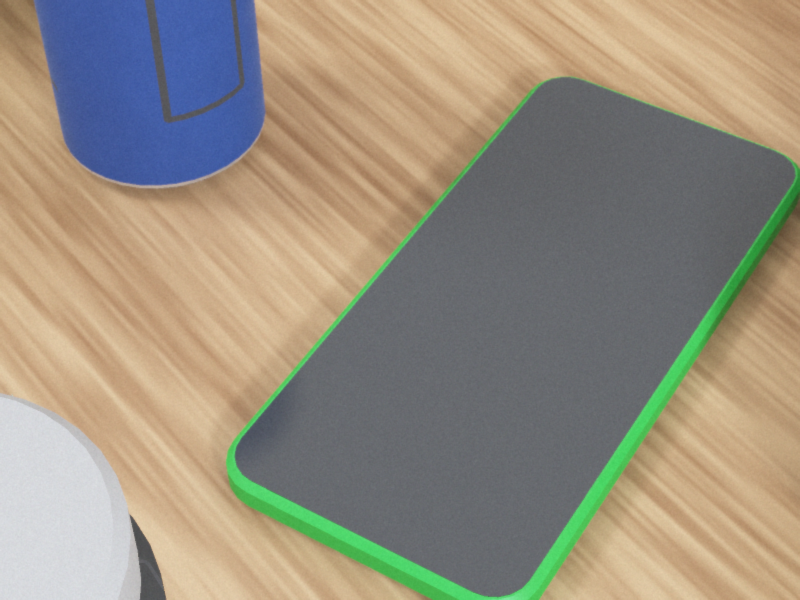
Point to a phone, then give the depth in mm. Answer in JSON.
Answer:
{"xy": [517, 344], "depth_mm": 398}

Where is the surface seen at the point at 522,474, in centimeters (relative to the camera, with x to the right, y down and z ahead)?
(2.6, 3.7, 37.3)

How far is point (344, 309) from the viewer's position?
0.409m

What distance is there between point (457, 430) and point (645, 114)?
114mm

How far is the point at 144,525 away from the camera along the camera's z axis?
37.6cm

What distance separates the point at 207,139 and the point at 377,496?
0.368 ft

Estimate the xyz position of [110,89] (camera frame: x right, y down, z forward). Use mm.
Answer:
(-69, -50, 418)

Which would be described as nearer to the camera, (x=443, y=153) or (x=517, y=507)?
(x=517, y=507)

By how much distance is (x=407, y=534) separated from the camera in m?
0.363

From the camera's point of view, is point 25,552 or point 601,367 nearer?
point 25,552

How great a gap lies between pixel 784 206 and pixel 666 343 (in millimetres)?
56

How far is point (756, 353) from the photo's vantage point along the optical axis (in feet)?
1.331

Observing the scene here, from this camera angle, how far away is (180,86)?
0.419m

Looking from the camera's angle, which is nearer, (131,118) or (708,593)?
(708,593)

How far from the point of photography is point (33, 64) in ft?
1.579

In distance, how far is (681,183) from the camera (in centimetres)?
43.3

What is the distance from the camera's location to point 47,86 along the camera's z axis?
0.475 m

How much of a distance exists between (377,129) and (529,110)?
0.133 ft
